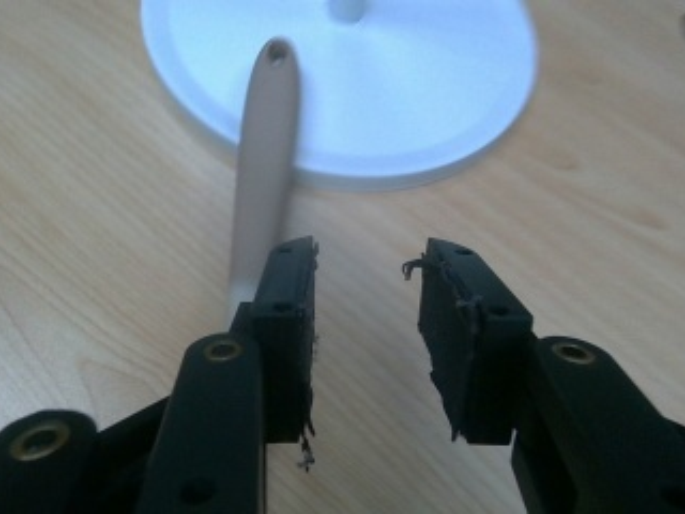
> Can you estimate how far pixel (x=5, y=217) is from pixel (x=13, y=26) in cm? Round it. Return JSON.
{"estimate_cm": 11}
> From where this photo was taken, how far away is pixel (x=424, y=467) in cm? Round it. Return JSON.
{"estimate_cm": 17}
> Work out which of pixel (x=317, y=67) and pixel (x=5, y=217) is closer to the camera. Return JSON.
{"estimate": "pixel (x=5, y=217)"}
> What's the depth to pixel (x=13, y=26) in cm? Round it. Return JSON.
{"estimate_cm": 22}
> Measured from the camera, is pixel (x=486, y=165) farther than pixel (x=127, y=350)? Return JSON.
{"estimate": true}
